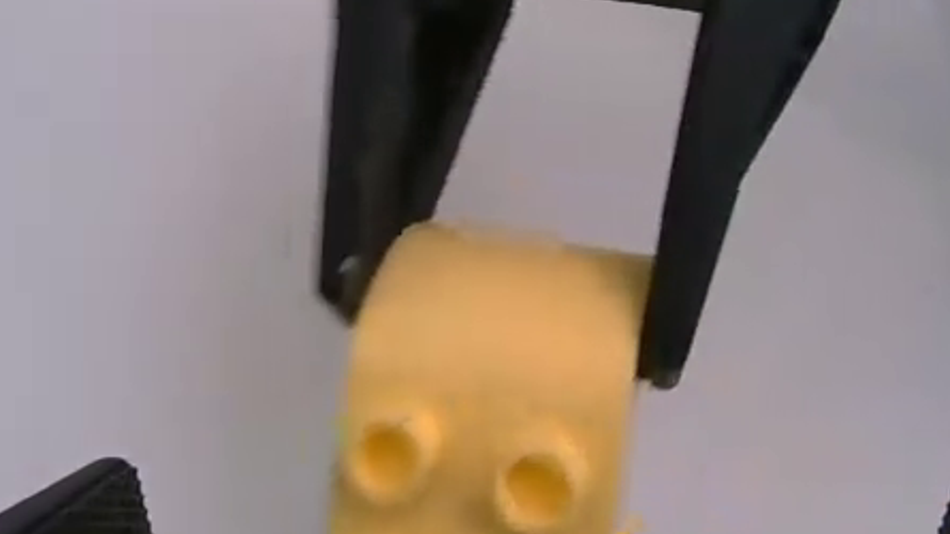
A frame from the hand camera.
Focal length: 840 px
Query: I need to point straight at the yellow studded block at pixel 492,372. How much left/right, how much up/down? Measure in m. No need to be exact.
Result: Left: 0.01 m, up: 0.02 m
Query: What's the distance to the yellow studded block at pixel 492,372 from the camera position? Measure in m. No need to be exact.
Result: 0.09 m
